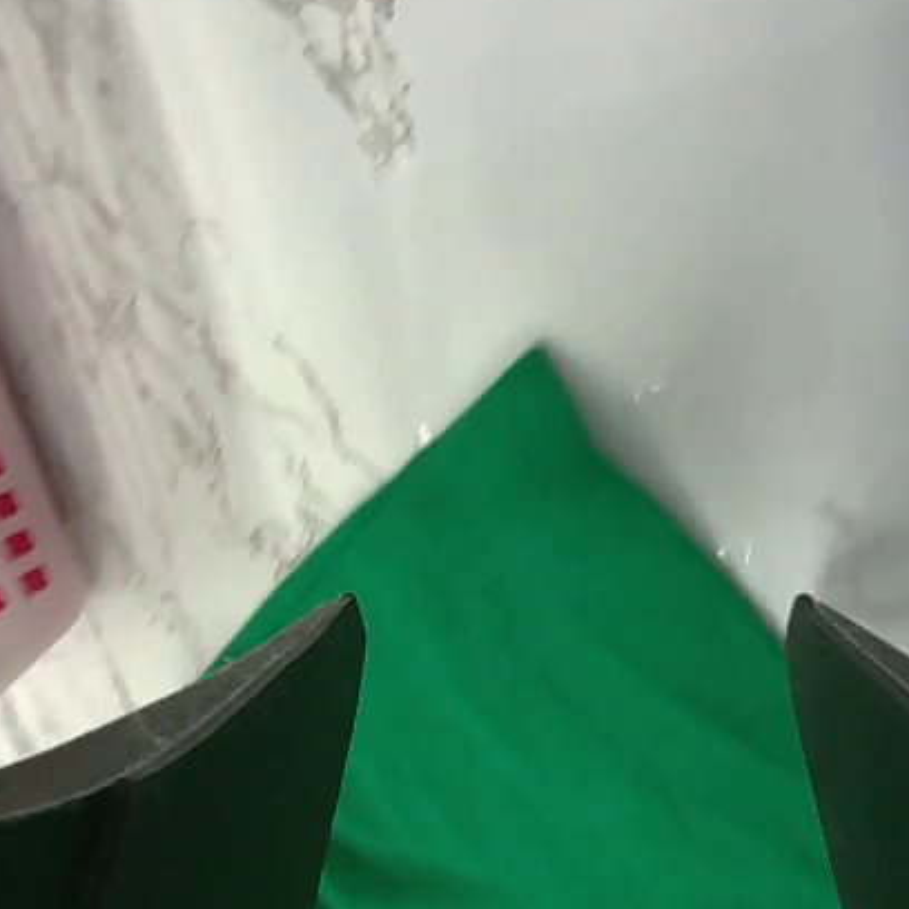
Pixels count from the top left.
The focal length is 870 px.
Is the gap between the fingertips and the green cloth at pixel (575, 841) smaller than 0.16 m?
yes
